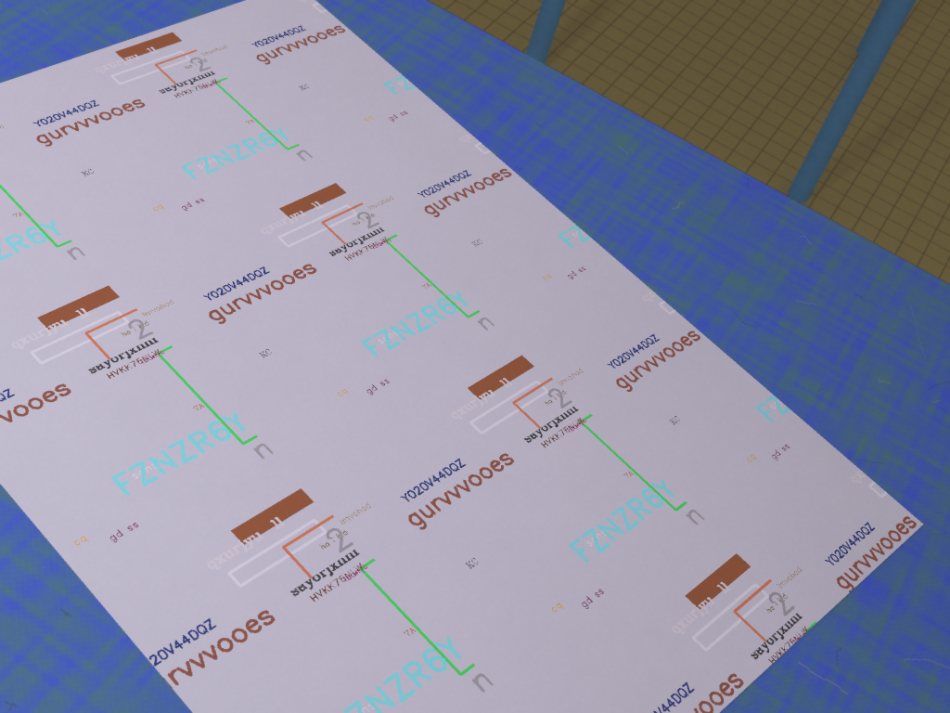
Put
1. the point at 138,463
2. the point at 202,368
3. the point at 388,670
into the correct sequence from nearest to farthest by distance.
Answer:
the point at 388,670
the point at 138,463
the point at 202,368

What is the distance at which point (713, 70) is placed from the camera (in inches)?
78.98

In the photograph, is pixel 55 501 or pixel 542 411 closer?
pixel 55 501

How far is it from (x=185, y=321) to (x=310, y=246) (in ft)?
0.171

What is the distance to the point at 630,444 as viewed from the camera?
1.429ft

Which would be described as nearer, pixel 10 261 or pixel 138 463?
pixel 138 463

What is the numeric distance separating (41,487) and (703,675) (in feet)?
0.589

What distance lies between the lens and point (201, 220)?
17.93 inches

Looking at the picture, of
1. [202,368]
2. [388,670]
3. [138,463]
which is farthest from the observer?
[202,368]

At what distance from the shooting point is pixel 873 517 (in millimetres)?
439

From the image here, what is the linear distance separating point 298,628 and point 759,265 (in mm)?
219

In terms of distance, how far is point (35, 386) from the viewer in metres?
0.399

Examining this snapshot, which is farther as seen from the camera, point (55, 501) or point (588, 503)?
point (588, 503)

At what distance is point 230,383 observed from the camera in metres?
0.415

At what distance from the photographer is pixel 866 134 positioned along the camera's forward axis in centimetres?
199.0

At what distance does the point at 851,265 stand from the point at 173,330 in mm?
239

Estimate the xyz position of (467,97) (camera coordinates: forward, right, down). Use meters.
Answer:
(0.527, -0.003, -0.093)

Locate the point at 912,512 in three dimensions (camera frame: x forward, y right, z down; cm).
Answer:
(44.4, 13.2, 4.7)

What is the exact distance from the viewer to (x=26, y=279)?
16.66 inches

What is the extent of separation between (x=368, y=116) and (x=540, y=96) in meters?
0.069

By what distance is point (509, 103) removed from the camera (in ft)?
1.742

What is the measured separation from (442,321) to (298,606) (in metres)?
0.113

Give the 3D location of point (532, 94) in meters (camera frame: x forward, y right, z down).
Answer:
(0.538, 0.021, -0.096)
